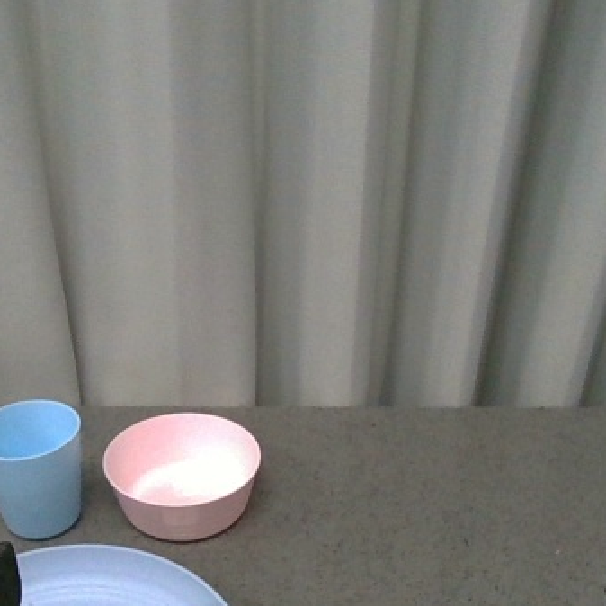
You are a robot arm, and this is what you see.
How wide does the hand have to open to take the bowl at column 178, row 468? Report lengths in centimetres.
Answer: ~11.5 cm
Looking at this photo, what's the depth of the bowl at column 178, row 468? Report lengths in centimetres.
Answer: ~60.9 cm
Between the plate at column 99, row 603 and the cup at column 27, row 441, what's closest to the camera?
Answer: the plate
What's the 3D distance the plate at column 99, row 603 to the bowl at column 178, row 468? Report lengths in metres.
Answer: ~0.161 m
